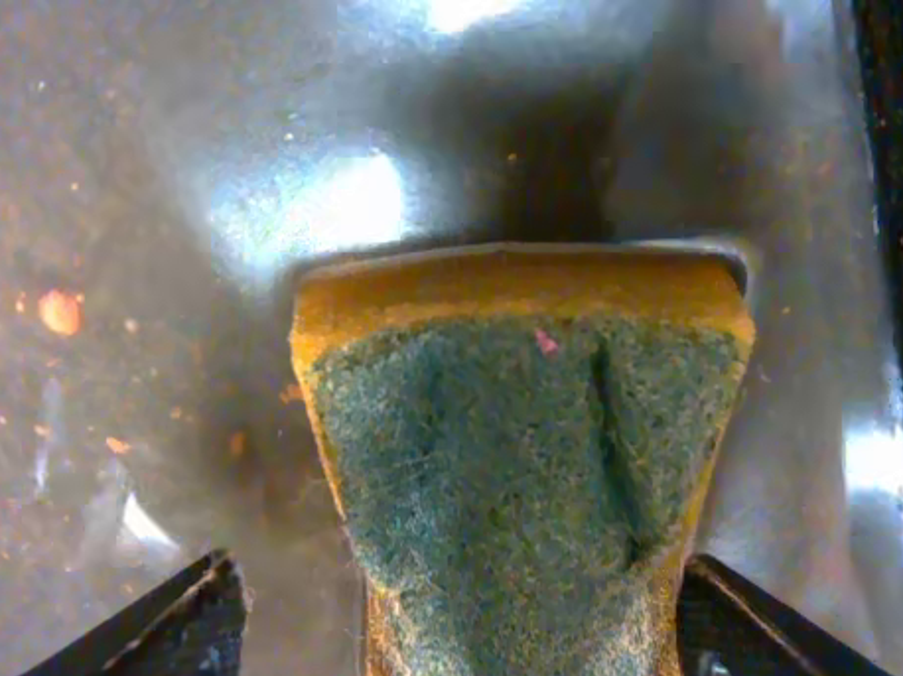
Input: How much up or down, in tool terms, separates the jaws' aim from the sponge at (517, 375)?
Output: 1.6 inches up
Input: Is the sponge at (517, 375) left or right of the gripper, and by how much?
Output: 0.3 inches to the right
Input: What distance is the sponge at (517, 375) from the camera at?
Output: 2.7 inches
